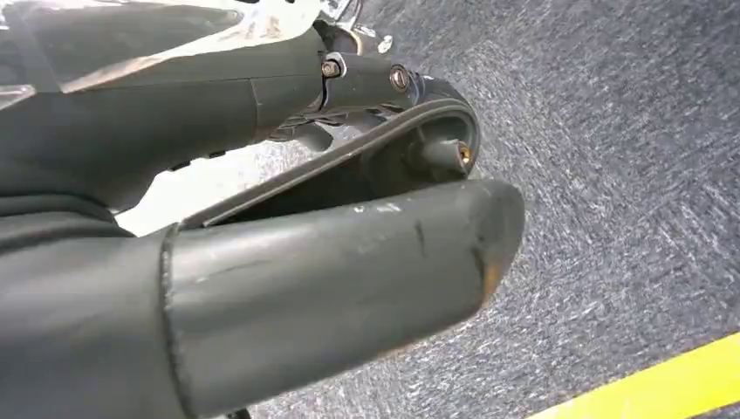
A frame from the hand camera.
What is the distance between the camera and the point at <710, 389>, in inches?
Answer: 16.4 in
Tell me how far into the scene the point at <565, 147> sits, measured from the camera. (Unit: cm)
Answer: 59.4 cm
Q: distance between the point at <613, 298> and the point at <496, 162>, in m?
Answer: 0.287 m
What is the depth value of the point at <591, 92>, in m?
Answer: 0.589 m
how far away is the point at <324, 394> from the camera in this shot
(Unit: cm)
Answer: 77.7 cm
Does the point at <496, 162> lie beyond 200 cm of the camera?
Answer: Nope
